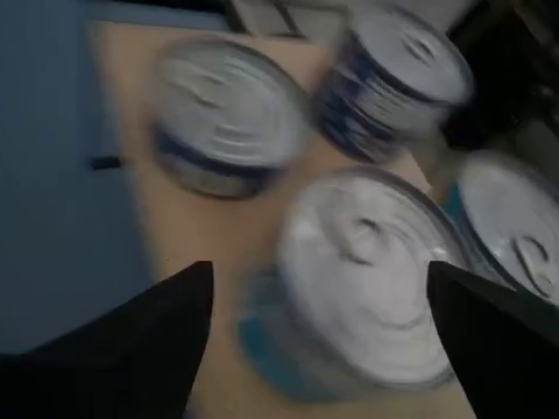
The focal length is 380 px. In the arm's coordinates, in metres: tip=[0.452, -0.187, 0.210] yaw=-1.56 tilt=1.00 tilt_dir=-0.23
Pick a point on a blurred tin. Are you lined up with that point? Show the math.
Blurred tin: at (361, 279)
Going straight down, the gripper lands at: (302, 291)
Error right in the picture ≈ 0.020 m
Error up in the picture ≈ 0.007 m
Picture right, in the arm's axes = (cos(yaw), sin(yaw)) = (cos(-1.56), sin(-1.56)) = (0.011, -1.000)
Picture up, in the arm's axes = (-sin(yaw), cos(yaw)) = (1.000, 0.011)
Move = error right · picture right + error up · picture up = 0.020 · (0.011, -1.000) + 0.007 · (1.000, 0.011) = (0.007, -0.020) m
New position = tip + move = (0.452, -0.187) + (0.007, -0.020) = (0.459, -0.207) m
Distance to move = √(0.007² + (-0.020)²) = 0.021 m
Lined up (within 0.02 m)? 0.021 ≥ 0.02, so no
